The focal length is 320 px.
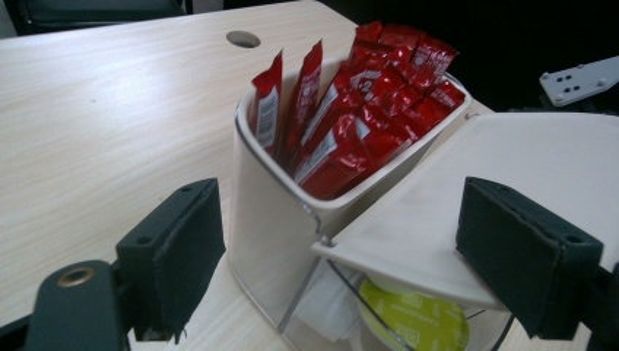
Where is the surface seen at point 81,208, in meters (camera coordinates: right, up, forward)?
(-0.172, -0.024, 0.236)

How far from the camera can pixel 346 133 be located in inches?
5.11

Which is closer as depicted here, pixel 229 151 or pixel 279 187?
pixel 279 187

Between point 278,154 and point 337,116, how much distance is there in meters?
0.05

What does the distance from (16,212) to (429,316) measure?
27.8 cm

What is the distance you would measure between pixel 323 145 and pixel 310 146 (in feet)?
0.09

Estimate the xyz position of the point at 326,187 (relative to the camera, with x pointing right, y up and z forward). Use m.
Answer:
(0.007, -0.005, 0.138)

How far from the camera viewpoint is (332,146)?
133 mm

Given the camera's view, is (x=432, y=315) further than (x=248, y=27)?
No

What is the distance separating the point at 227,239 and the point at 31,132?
0.20m

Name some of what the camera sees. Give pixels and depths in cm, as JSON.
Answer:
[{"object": "yellow-topped pod", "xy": [412, 322], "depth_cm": 14.6}]

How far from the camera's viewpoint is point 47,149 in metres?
0.26

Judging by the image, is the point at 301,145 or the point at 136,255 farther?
the point at 301,145

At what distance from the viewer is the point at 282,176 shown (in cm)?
12.5

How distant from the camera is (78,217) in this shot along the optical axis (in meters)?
0.23

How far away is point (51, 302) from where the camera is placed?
0.05 m

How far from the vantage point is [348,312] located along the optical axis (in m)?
0.17

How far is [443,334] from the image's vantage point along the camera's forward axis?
0.465 ft
